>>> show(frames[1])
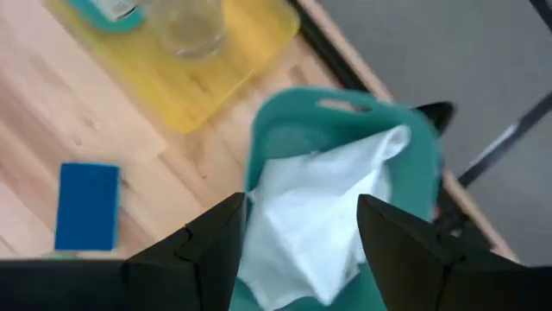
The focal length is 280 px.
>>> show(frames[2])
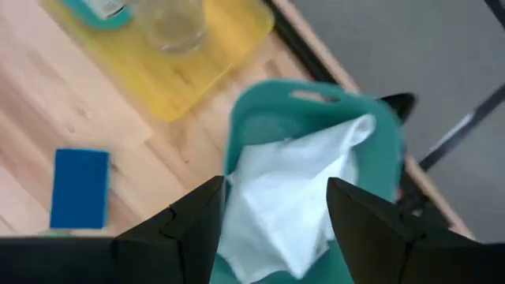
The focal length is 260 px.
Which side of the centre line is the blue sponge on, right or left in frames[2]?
left
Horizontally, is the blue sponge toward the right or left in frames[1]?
left
